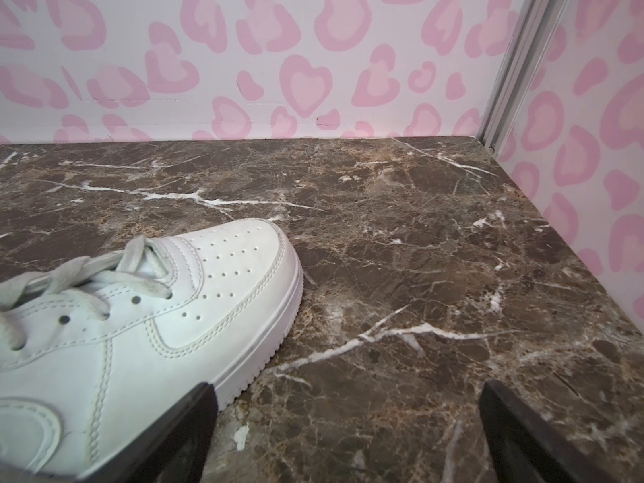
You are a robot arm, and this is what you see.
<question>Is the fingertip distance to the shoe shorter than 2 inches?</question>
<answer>no</answer>
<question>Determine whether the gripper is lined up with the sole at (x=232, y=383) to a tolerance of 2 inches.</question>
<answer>no</answer>
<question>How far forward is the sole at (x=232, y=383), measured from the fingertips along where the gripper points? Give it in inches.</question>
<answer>around 1.7 inches</answer>
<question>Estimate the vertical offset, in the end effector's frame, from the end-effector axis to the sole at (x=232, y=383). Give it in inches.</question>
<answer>2.0 inches down</answer>
